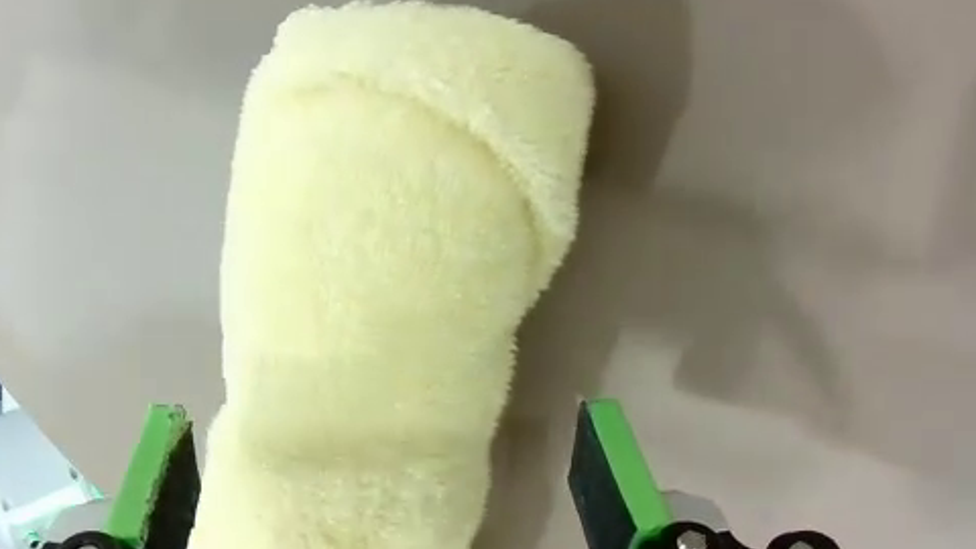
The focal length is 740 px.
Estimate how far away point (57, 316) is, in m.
0.36
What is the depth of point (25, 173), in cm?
37.4
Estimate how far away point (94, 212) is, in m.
0.33
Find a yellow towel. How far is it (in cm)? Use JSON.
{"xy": [389, 338], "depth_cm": 14.9}
